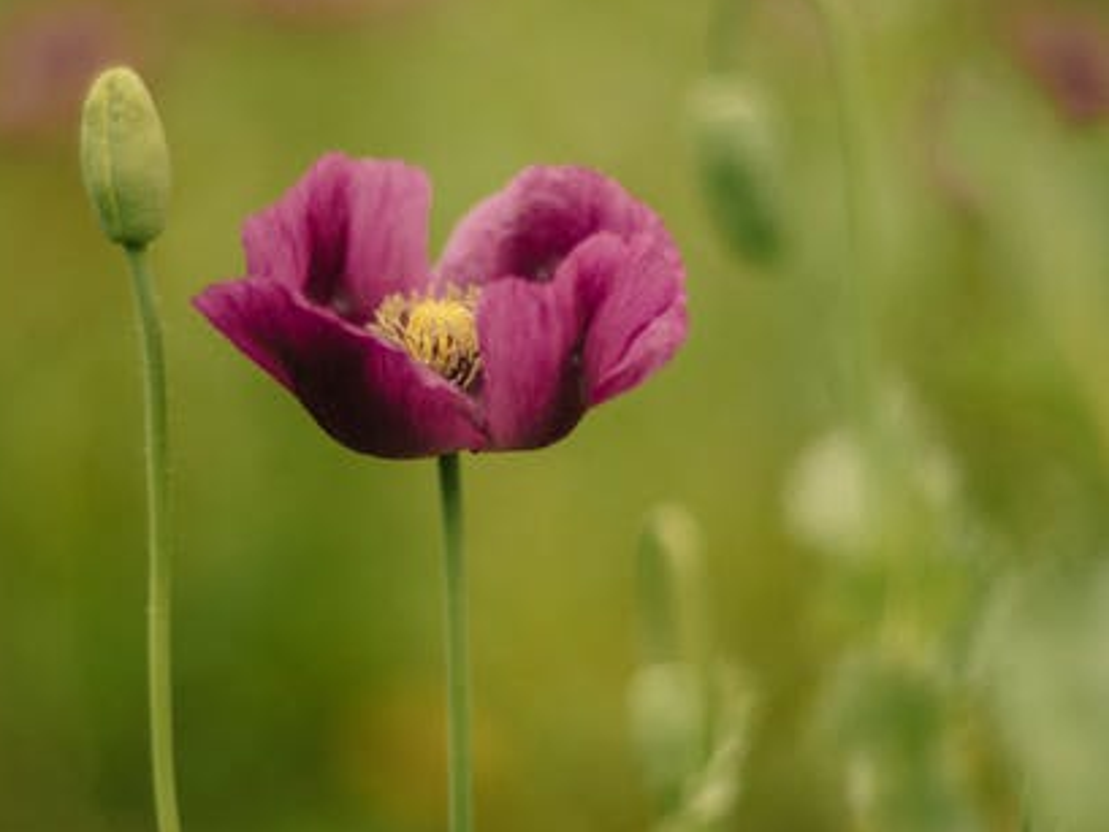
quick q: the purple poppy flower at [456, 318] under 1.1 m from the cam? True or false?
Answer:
True
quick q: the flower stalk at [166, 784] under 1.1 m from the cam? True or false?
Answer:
True
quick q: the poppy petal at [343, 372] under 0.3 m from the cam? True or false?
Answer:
False
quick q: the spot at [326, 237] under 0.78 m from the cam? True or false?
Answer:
True
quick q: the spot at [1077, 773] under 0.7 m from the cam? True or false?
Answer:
True
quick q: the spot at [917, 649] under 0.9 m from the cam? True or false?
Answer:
True
